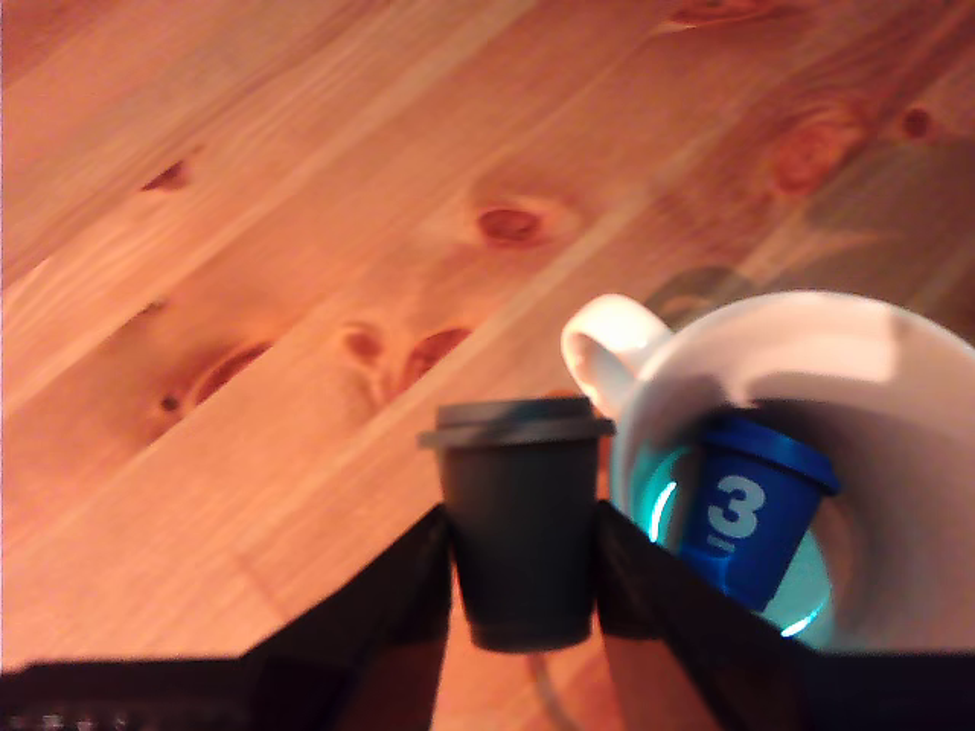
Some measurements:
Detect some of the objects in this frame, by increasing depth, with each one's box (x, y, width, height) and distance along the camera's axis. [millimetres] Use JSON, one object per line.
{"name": "white mug", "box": [562, 291, 413, 359], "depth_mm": 145}
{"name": "blue coffee capsule", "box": [678, 416, 163, 195], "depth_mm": 163}

